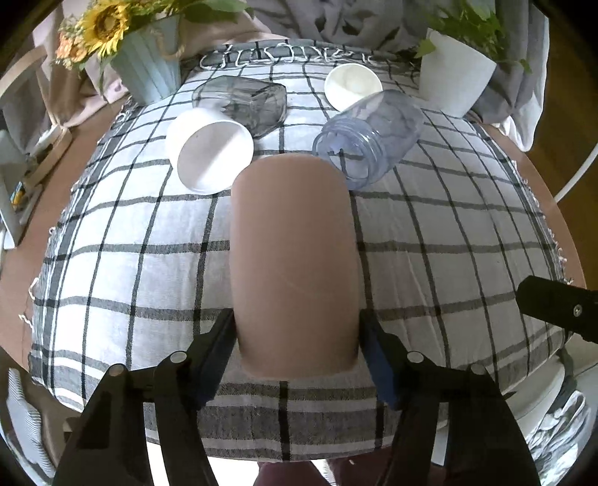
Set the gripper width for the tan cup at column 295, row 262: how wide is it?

About 6.2 centimetres

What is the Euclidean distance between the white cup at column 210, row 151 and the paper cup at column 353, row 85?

About 19.5 centimetres

